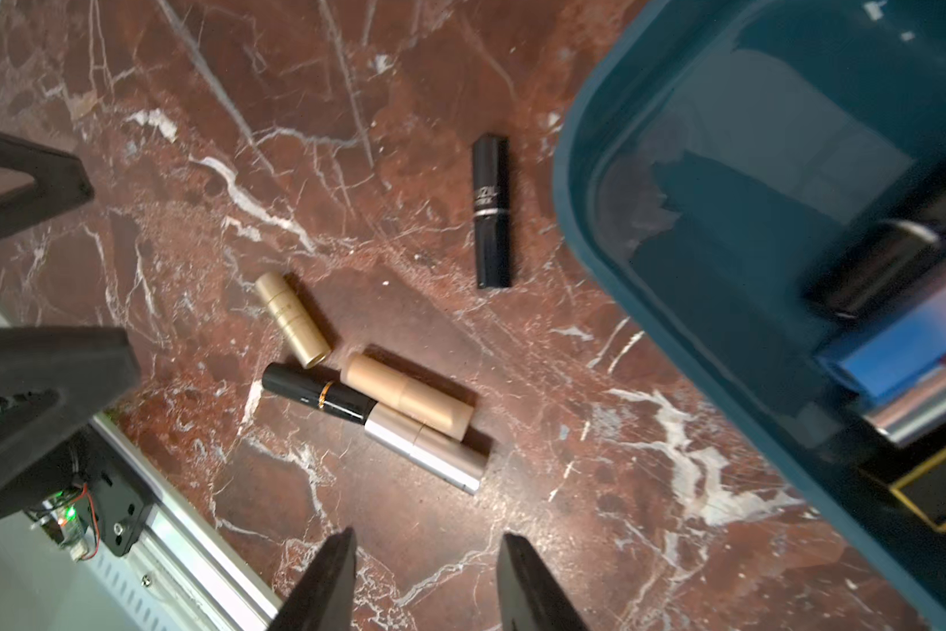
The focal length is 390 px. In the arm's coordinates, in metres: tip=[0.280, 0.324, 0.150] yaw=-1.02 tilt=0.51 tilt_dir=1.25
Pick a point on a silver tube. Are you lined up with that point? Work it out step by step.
Silver tube: at (454, 462)
Going straight down, the gripper lands at: (507, 403)
Error right in the image ≈ -0.026 m
Error up in the image ≈ -0.030 m
Image right, in the arm's axes = (cos(yaw), sin(yaw)) = (cos(-1.02), sin(-1.02)) = (0.523, -0.852)
Image up, in the arm's axes = (-sin(yaw), cos(yaw)) = (0.852, 0.523)
Move = error right · image right + error up · image up = -0.026 · (0.523, -0.852) + (-0.030) · (0.852, 0.523) = (-0.039, 0.006) m
New position = tip + move = (0.280, 0.324) + (-0.039, 0.006) = (0.241, 0.330) m
Length of the move = √((-0.039)² + 0.006²) = 0.039 m
Lined up (within 0.02 m)? 0.039 ≥ 0.02, so no
